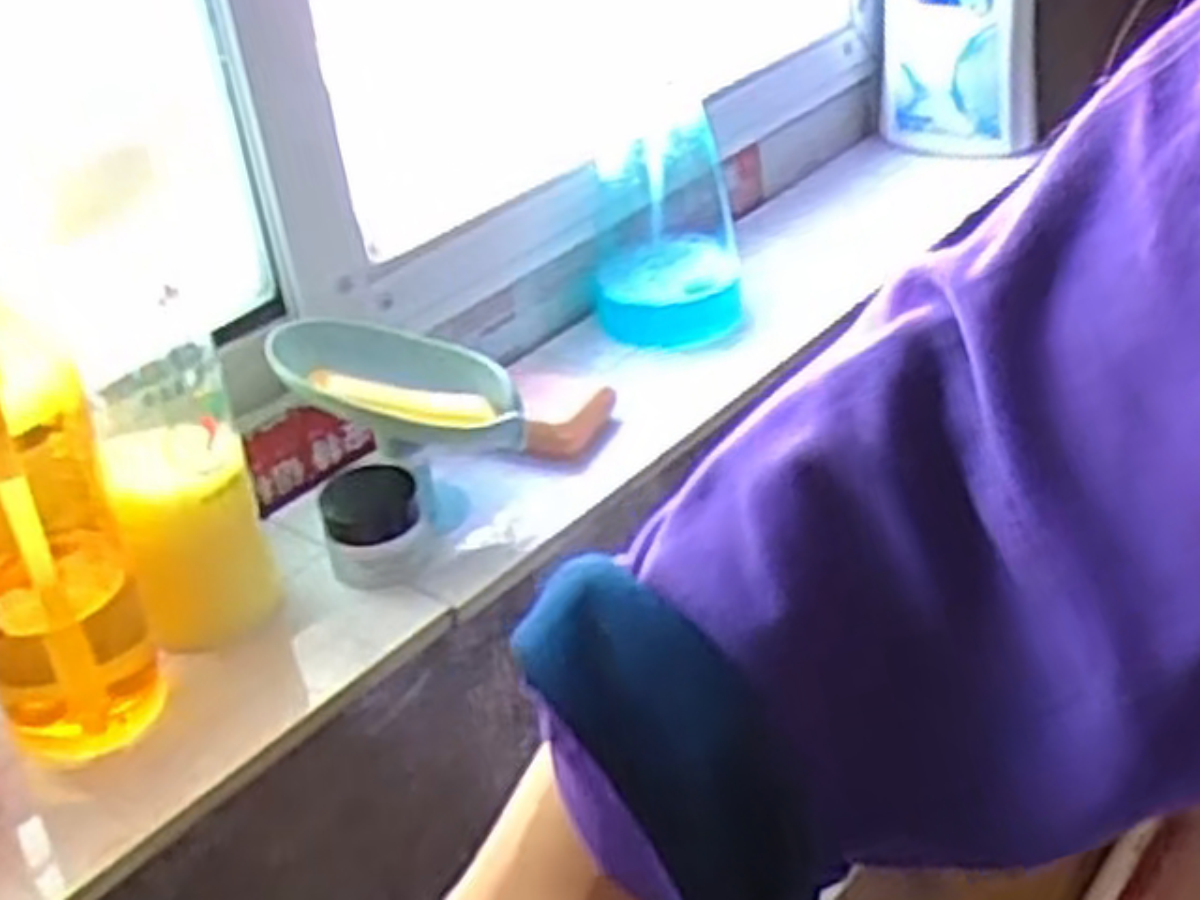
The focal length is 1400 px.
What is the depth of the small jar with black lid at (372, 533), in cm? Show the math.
Edges: (371, 463), (371, 589)
Physical span ≈ 5.4 cm
Span in the image = 589 - 463 = 126 px
Depth = focal length × physical span / span in the image = 1400 × 5.4 / 126 = 60.0 cm
